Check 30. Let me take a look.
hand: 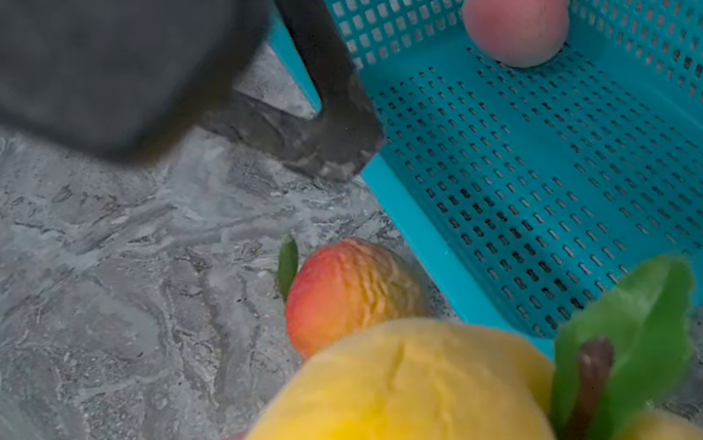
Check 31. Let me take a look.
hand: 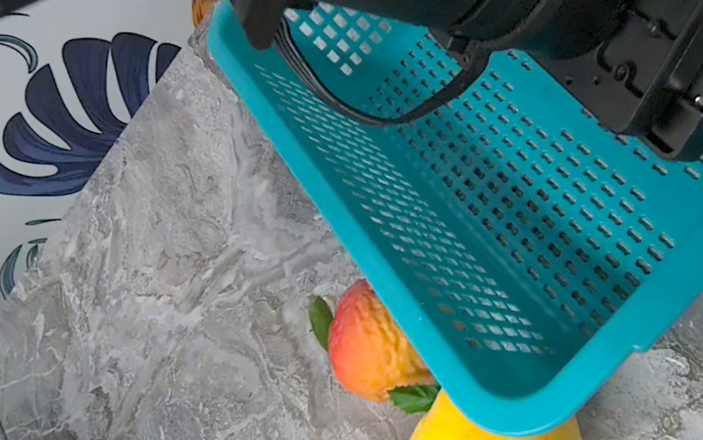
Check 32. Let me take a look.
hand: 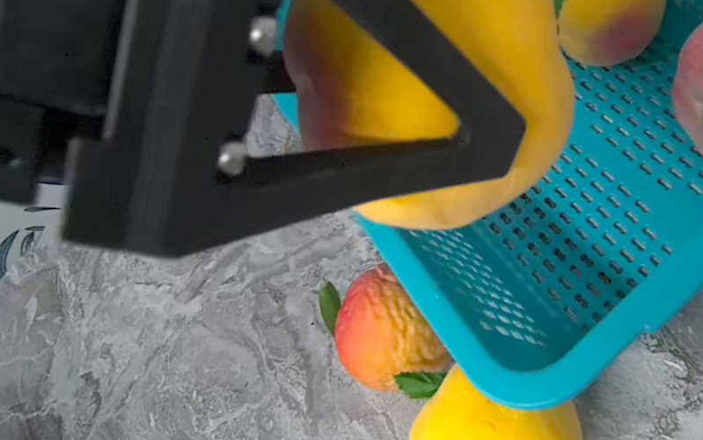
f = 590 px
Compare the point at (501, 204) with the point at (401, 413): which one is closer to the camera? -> point at (501, 204)
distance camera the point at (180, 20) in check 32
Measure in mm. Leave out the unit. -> 106
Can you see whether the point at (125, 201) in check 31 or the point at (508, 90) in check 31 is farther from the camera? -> point at (125, 201) in check 31
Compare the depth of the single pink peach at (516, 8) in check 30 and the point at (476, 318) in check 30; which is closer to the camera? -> point at (476, 318) in check 30
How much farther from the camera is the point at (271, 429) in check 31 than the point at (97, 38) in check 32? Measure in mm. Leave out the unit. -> 305
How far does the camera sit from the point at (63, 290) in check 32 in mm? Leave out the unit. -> 614
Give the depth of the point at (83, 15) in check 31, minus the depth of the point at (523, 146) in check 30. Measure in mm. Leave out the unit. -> 270
